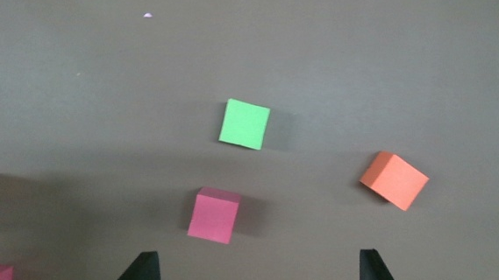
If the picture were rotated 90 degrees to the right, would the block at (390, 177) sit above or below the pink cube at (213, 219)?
below
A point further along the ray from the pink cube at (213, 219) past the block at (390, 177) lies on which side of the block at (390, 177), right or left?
right
